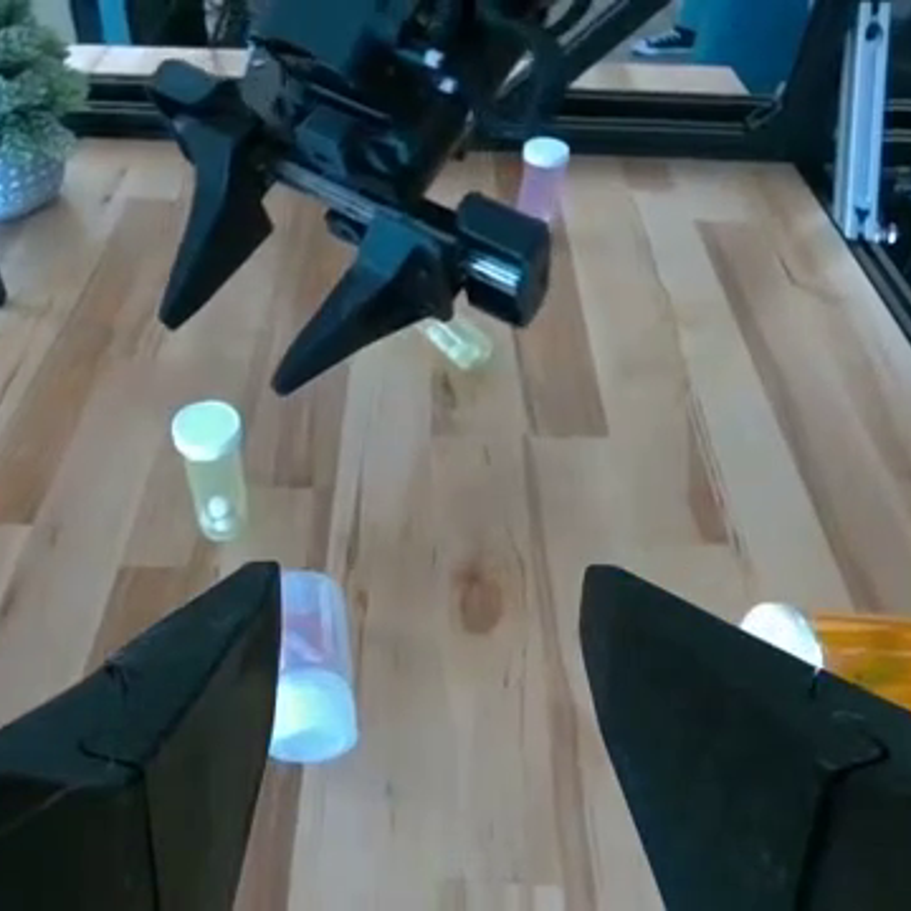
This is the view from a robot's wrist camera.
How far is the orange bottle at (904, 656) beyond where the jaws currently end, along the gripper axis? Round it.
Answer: 15 centimeters
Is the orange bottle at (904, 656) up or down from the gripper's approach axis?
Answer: down
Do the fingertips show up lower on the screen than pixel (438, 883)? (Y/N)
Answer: N
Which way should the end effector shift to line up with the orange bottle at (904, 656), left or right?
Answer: right
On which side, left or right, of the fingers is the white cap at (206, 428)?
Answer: left
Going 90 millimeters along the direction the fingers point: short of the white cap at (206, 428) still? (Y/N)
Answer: Y
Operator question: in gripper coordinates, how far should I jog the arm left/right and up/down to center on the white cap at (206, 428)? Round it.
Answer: 8 centimeters to the left and 4 centimeters down
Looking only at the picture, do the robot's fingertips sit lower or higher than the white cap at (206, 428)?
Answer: lower
